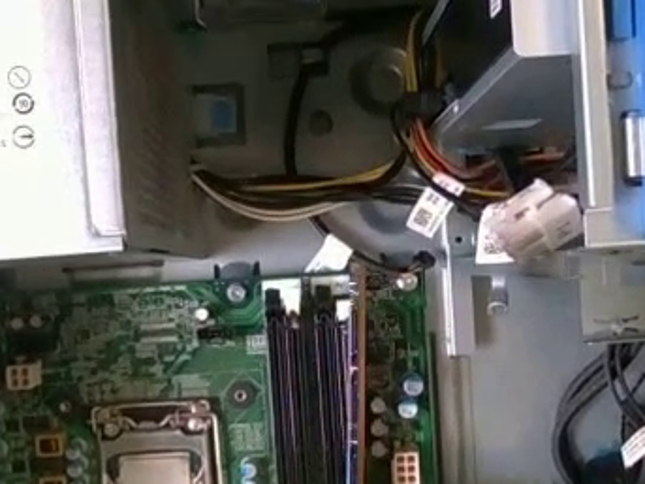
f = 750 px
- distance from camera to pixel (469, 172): 298 millimeters.
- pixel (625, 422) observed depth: 321 millimeters.
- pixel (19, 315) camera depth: 310 millimeters.
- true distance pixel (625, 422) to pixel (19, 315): 265 millimeters.
